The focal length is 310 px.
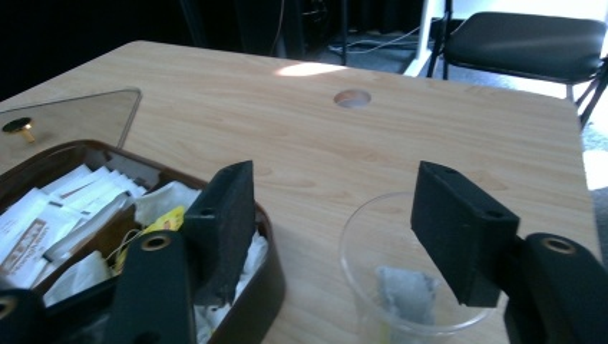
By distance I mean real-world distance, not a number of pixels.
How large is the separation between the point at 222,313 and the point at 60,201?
0.655ft

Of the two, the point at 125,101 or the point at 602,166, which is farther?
the point at 602,166

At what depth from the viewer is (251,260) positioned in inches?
8.03

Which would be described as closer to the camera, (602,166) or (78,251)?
(78,251)

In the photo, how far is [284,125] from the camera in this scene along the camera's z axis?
1.270 ft

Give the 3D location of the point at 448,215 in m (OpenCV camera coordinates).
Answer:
(0.040, 0.012, 0.085)

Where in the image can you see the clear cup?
(402,285)

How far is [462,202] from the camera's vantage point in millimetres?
79

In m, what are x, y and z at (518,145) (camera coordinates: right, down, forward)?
(0.221, -0.027, 0.319)

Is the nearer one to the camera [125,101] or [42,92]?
[125,101]

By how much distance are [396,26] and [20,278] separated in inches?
88.82

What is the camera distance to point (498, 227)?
0.232 feet

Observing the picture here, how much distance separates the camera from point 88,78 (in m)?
0.56

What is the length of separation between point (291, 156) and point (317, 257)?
12.8cm

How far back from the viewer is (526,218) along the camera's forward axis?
25.3cm

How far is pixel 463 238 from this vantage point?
7.8 cm

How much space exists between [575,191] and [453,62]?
2.489 feet

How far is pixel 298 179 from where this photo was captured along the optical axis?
1.027 feet
